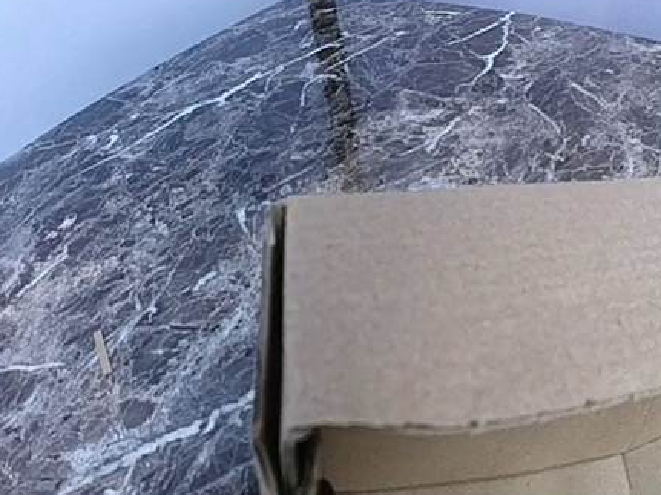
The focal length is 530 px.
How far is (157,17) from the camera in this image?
52.8 centimetres

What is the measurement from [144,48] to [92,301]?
14.66 inches

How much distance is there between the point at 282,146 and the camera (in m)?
0.35

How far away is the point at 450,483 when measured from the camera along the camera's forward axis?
149mm

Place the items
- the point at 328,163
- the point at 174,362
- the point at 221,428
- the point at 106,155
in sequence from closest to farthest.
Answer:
1. the point at 221,428
2. the point at 174,362
3. the point at 328,163
4. the point at 106,155

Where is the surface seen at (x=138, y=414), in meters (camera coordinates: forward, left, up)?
(0.210, 0.082, -0.073)

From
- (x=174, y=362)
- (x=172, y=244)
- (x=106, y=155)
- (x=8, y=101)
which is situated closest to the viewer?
(x=174, y=362)

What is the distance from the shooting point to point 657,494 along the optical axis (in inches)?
5.41

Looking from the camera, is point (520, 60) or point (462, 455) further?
point (520, 60)

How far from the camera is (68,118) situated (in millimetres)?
459

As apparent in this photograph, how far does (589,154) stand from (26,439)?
1.137 ft

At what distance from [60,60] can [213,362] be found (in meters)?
0.40

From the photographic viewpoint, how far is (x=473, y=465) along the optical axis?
0.477 ft

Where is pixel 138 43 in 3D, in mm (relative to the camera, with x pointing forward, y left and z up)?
(521, 209, 224)

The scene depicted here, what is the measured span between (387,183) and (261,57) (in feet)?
0.83

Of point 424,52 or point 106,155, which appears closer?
point 106,155

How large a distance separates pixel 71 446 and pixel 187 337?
0.08m

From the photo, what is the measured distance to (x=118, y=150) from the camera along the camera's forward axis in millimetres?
389

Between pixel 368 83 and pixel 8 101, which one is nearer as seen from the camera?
pixel 368 83

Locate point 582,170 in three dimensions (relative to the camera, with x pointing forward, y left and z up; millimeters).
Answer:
(286, -150, 44)

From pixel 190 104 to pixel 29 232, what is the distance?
176mm

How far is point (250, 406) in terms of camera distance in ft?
0.68

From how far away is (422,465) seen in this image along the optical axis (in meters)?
0.14
